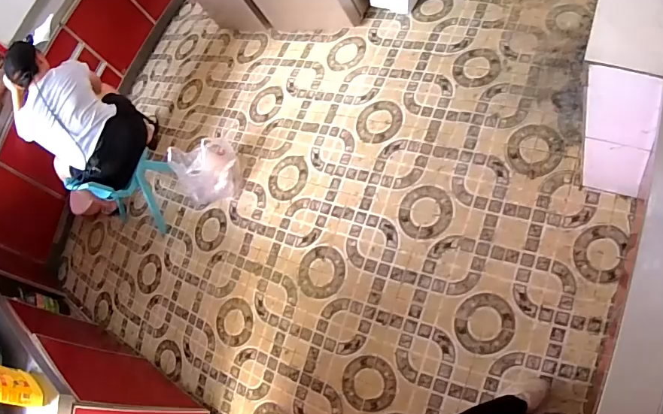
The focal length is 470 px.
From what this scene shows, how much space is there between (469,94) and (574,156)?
47.8 cm

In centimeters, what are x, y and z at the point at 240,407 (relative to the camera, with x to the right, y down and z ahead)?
(-39.0, 74.1, 163.4)

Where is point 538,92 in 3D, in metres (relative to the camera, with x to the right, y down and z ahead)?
(0.744, -0.430, 1.545)

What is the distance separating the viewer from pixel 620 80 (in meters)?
0.80

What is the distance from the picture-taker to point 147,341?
1.96m

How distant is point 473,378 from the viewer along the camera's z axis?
1302 mm

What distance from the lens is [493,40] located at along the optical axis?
171.8 cm

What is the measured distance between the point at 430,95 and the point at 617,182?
81.4 centimetres

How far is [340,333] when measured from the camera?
1.56 m

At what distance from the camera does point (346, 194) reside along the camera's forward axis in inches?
68.74

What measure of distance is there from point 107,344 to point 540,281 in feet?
6.88

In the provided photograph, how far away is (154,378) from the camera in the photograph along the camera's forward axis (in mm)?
1862

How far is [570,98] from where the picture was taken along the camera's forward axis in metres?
1.46

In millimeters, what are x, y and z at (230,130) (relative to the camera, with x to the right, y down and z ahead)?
(-493, -349, 2164)

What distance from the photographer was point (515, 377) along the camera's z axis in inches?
48.27
